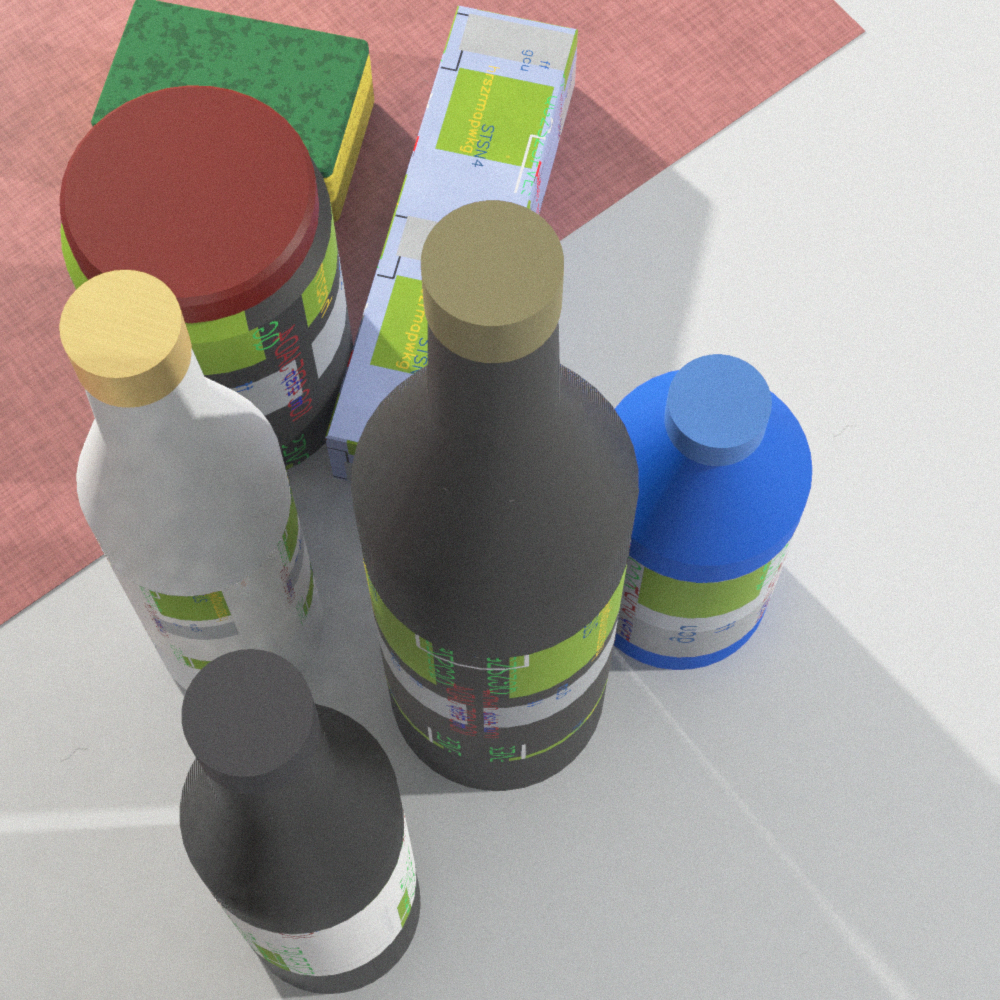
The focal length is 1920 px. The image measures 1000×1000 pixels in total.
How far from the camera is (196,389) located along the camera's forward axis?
1.639ft

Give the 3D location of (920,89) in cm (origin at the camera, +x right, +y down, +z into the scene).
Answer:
(16.9, -16.5, 77.3)

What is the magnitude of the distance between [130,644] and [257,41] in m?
0.236

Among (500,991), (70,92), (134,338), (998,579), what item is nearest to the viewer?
(134,338)

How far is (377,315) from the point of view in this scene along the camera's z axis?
691 mm

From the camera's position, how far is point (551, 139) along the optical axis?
73.3 cm

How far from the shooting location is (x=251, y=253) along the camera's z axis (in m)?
0.588

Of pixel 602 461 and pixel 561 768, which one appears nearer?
pixel 602 461

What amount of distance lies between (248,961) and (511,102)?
32.9cm

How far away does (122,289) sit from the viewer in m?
0.476

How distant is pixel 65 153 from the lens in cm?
76.1

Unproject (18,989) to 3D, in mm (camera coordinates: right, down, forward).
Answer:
(-160, 163, 638)

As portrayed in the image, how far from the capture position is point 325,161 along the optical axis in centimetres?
71.3

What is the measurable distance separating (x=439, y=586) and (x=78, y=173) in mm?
204

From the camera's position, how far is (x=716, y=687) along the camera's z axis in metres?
0.677

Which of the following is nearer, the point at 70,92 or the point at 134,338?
the point at 134,338

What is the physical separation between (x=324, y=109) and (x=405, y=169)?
0.049 meters

